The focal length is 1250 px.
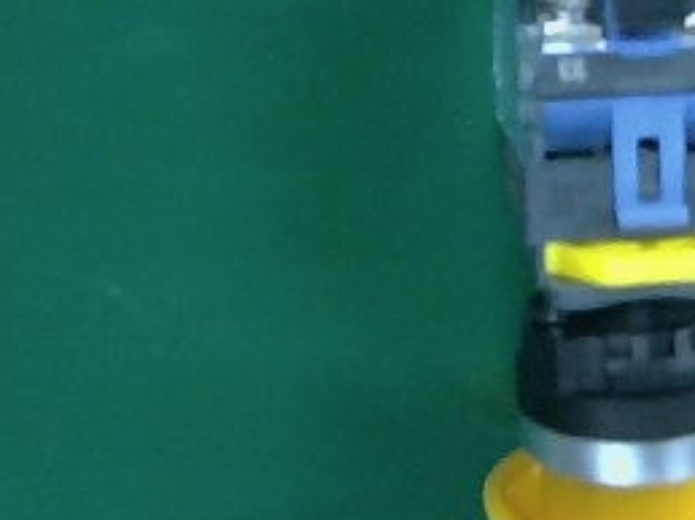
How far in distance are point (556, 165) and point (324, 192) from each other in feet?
0.114

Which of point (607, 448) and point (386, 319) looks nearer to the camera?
point (607, 448)

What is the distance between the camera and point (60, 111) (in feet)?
0.547

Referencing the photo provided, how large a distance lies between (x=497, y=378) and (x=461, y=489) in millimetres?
17

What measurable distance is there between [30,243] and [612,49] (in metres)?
0.080

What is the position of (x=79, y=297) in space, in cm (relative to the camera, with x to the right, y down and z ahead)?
(-3.5, 0.5, 17.4)

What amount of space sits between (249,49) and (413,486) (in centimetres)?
6.6

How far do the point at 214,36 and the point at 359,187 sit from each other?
0.090 ft

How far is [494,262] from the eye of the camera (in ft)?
0.561

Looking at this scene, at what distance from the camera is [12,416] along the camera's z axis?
179 millimetres

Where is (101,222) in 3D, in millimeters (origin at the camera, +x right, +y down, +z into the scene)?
(-32, -5, 171)

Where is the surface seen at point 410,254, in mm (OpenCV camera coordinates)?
(9, -1, 171)

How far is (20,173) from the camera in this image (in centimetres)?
16.9

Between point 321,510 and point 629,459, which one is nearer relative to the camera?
point 629,459

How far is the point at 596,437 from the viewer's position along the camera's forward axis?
151mm

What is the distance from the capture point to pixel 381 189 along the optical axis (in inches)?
6.65

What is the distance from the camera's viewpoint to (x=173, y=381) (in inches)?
6.96

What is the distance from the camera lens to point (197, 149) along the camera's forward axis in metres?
0.168

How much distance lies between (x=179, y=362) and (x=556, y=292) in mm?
54

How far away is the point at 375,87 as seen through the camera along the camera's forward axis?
16.5cm

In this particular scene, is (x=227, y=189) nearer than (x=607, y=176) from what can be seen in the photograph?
No
